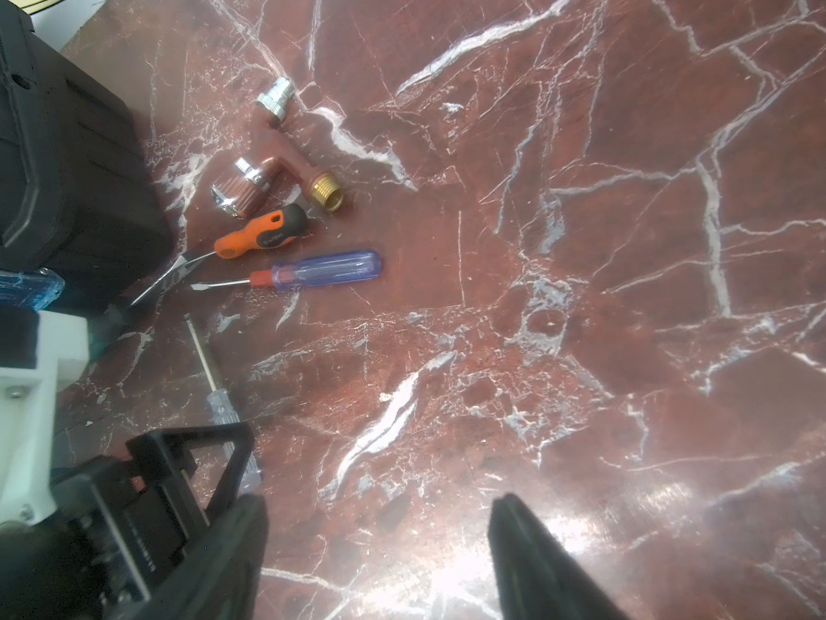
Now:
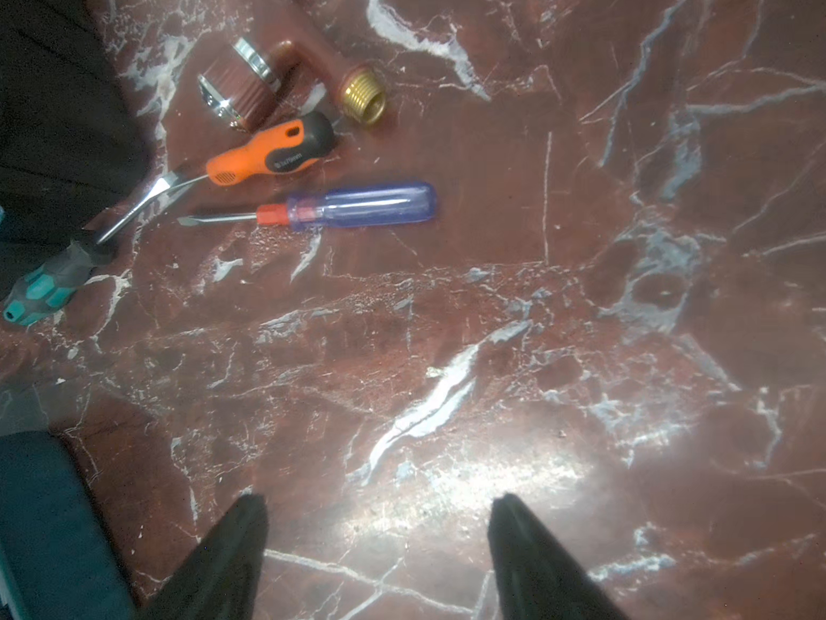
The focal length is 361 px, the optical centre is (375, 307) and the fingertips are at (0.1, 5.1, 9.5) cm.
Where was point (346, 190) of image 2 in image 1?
[317, 258]
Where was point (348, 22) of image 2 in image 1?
[318, 141]
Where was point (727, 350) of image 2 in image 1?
[600, 366]
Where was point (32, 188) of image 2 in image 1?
[87, 266]
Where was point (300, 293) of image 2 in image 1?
[283, 339]
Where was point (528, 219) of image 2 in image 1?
[449, 274]
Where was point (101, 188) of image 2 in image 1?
[136, 264]
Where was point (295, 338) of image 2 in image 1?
[278, 375]
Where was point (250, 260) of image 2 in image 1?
[245, 314]
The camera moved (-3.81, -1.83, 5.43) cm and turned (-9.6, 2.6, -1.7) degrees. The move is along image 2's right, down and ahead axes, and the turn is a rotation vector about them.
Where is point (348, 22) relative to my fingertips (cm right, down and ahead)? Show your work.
In image 1: (318, 141)
Lens distortion: small
With the camera's turn undone = (318, 141) rotated by (9.6, -2.6, 1.7) degrees = (301, 57)
Parallax in x = 301 − 348 = -47 px
Pixels from centre = 301 − 375 = -74 px
Depth = (focal length × move right − pixels from centre × move ahead) / parallax = (361 × (-3.81) − (-74) × 5.43) / (-47) = (-1375.41 − (-401.82)) / (-47) = -973.59 / (-47) = 20.7 cm
Right of the camera ≈ -1.6 cm
Down from the camera ≈ -15.2 cm
From the fingertips = (right, down, depth) − fingertips = (-1.6, -15.2, 20.7) − (0.1, 5.1, 9.5) = (-1.7, -20.3, 11.2) cm
Between the fingers? no
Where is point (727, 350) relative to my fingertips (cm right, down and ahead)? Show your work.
In image 1: (600, 366)
Lens distortion: small
With the camera's turn undone = (600, 366) rotated by (9.6, -2.6, 1.7) degrees = (574, 310)
Parallax in x = 574 − 727 = -153 px
Pixels from centre = 574 − 375 = 199 px
Depth = (focal length × move right − pixels from centre × move ahead) / parallax = (361 × (-3.81) − 199 × 5.43) / (-153) = (-1375.41 − 1080.57) / (-153) = -2455.98 / (-153) = 16.1 cm
Right of the camera = (x − centre x) × depth / focal length = (727 − 375) × 16.1 / 361 = 15.7 cm
Down from the camera = (y − centre y) × depth / focal length = (350 − 307) × 16.1 / 361 = 1.9 cm
From the fingertips = (right, down, depth) − fingertips = (15.7, 1.9, 16.1) − (0.1, 5.1, 9.5) = (15.6, -3.2, 6.6) cm
Between the fingers? no
